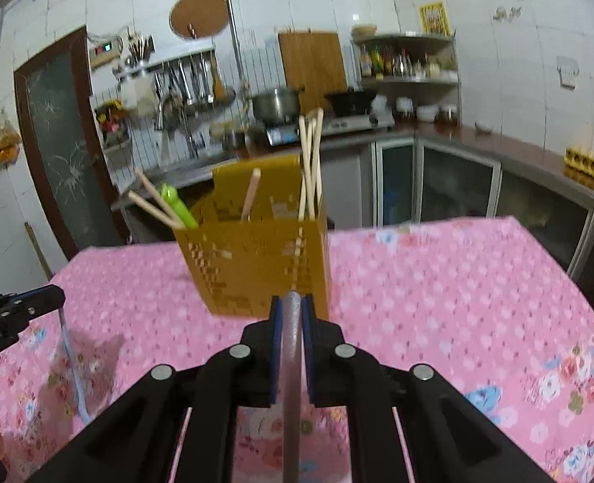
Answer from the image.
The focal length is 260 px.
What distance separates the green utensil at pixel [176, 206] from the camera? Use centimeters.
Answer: Approximately 23.9 cm.
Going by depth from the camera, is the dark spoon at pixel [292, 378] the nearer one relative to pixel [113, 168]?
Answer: yep
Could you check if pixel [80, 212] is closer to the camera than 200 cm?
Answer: yep
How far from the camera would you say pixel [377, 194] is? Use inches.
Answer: Roughly 50.9 in from the viewpoint.
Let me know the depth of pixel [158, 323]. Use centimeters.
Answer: Somewhere near 29.4 cm.
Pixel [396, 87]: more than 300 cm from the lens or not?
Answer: nope
